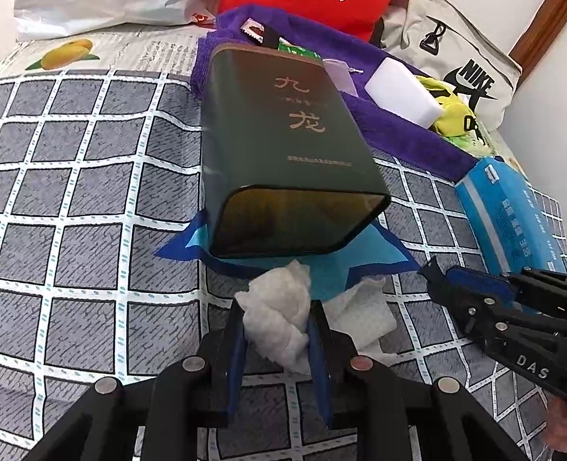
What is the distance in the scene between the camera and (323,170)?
117mm

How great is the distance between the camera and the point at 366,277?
0.17 metres

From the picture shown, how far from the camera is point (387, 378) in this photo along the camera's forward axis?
70 mm

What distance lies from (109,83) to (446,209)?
12.01 inches

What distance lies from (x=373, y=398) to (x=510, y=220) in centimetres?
23.3

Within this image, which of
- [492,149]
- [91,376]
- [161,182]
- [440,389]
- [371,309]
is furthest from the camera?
[492,149]

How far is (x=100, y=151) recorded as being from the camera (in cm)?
14.8

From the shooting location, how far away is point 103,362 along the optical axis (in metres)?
0.10

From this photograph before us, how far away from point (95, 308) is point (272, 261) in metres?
0.10

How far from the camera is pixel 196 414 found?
0.207ft

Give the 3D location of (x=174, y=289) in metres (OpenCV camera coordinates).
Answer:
(-0.052, 0.028, 0.129)

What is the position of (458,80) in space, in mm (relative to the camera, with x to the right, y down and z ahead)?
(291, -248, 370)

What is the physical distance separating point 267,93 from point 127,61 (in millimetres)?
185

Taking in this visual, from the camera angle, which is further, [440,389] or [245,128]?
[245,128]

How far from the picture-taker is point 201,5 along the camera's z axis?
29.2cm

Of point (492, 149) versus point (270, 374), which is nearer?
point (270, 374)

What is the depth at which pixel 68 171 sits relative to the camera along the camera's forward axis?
136 mm

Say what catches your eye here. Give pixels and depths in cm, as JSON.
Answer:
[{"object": "checked bed cover", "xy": [44, 199], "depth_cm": 12.4}, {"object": "dark green tin", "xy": [281, 152], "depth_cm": 11.5}, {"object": "crumpled white tissue", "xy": [281, 318], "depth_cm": 10.4}]
